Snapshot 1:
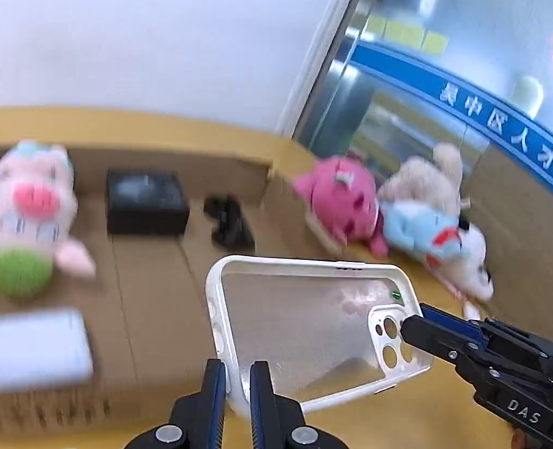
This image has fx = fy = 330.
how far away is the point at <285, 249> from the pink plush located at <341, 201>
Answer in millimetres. Approximately 146 mm.
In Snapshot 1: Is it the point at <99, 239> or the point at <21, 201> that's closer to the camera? The point at <21, 201>.
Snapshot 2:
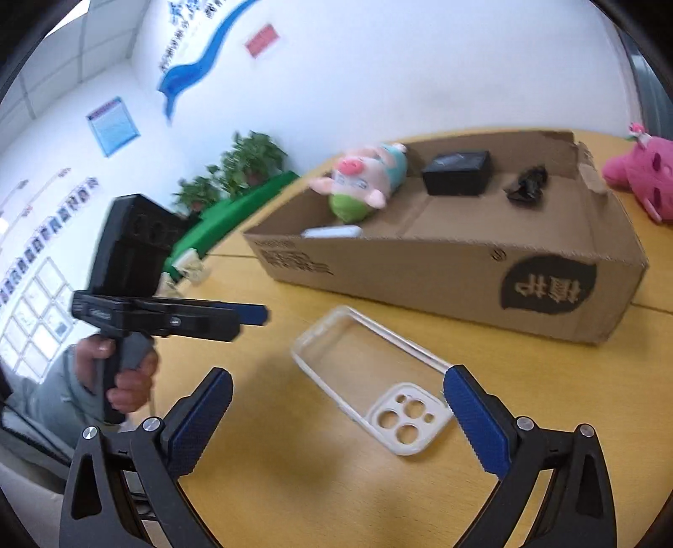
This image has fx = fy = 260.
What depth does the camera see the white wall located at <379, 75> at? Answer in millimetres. Approximately 713 mm.
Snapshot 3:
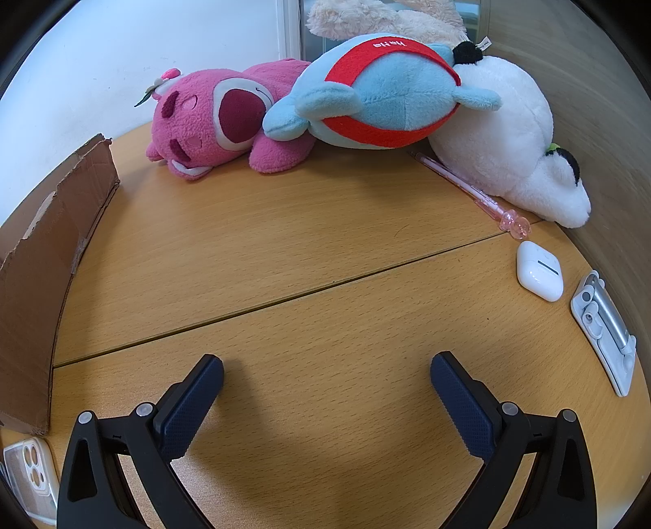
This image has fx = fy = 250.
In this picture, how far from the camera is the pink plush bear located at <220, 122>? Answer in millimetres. Approximately 166 mm.
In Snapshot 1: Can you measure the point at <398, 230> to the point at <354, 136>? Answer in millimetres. Approximately 522 mm.
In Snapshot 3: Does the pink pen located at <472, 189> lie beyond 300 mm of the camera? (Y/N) N.
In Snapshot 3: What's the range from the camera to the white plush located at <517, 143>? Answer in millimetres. Approximately 119 mm.
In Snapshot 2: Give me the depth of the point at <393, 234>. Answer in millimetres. Approximately 335 mm.
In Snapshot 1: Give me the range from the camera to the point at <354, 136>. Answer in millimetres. Approximately 1046 mm.
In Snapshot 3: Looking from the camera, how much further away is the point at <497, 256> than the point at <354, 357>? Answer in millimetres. Approximately 37 mm.
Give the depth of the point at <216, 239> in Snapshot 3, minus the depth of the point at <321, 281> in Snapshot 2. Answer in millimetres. -136 mm.
